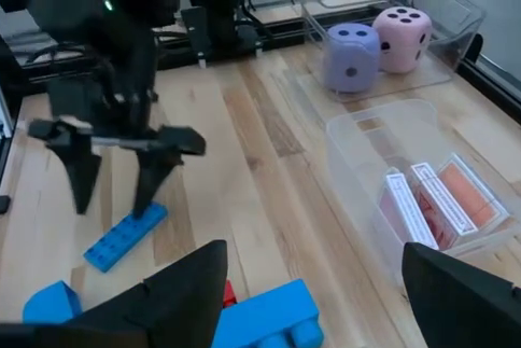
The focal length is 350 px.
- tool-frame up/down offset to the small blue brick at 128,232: down: 12.0 centimetres
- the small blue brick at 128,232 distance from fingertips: 34.0 centimetres
